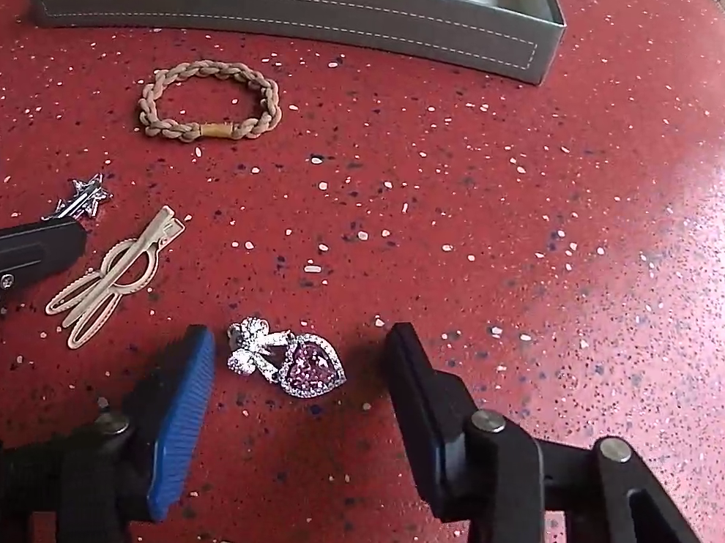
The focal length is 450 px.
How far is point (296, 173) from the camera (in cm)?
16.2
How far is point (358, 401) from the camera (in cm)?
11.9
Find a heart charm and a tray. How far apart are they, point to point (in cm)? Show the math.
Heart charm: at (310, 372), depth ≈ 11.7 cm
Tray: at (506, 29), depth ≈ 16.9 cm
Difference across the image ≈ 15.3 cm
Depth difference = 16.9 - 11.7 = 5.2 cm
Total distance = sqrt(difference across the image^2 + depth difference^2) = sqrt(15.3^2 + 5.2^2) = 16.2 cm
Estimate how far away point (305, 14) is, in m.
0.191
